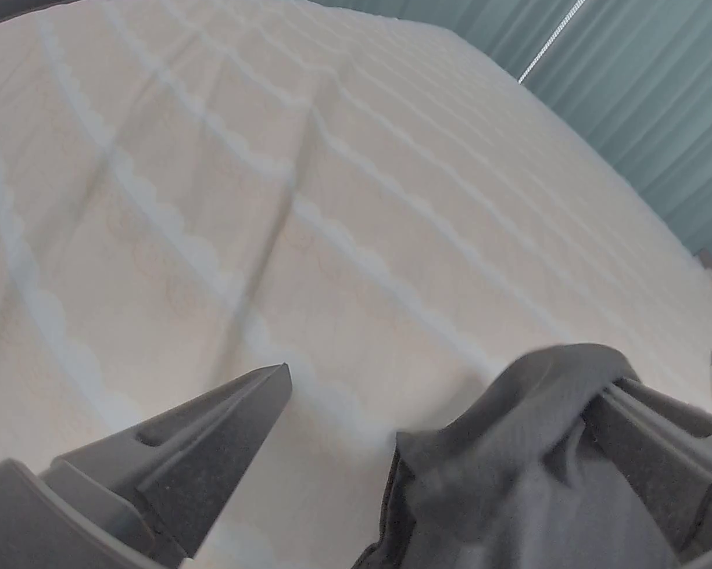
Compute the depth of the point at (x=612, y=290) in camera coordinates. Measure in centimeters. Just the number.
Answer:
29.3
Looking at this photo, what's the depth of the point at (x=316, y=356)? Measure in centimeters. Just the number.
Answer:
15.1
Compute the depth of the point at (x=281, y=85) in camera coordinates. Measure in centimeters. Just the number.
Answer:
24.4
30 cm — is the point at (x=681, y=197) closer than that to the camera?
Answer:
No.
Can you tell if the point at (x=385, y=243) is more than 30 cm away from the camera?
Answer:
No.
